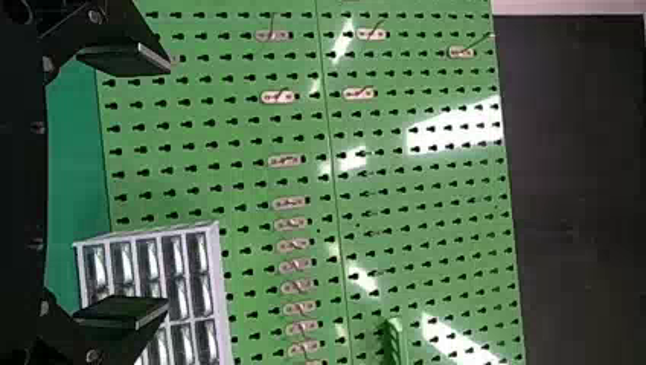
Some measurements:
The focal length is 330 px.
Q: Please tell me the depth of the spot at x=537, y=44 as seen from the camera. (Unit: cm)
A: 99.8 cm
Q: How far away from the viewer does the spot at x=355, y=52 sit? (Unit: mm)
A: 817 mm
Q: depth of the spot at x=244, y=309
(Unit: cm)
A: 75.2 cm
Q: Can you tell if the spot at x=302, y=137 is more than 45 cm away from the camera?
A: yes
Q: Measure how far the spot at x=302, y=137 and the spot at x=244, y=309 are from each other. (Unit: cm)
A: 42.5 cm
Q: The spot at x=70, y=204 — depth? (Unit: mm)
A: 552 mm
